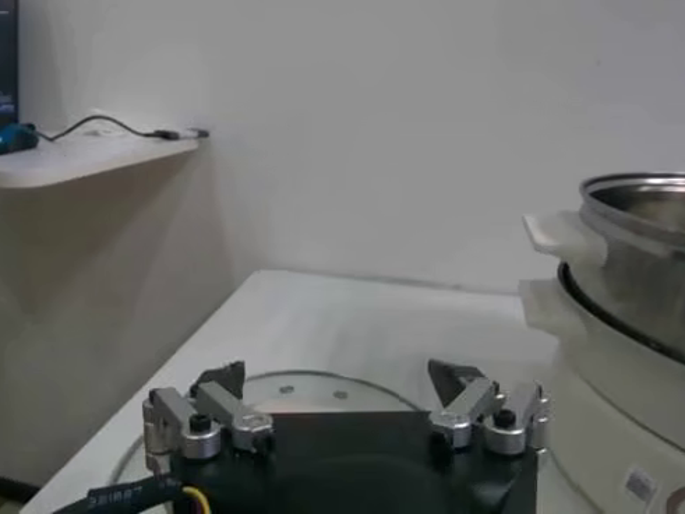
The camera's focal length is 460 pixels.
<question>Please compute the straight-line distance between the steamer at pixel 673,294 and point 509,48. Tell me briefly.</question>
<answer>About 44.6 centimeters.</answer>
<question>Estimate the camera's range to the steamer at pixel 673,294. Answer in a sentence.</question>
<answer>The steamer at pixel 673,294 sits about 26.7 centimeters away.</answer>
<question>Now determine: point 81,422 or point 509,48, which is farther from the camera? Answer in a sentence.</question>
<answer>Point 81,422, it's more distant.</answer>
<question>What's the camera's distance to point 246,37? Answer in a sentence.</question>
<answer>It's 67.3 centimeters away.</answer>
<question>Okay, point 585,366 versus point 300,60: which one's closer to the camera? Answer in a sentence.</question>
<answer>It's point 585,366.</answer>
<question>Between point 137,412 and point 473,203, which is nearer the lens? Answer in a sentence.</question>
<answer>The closer one is point 137,412.</answer>
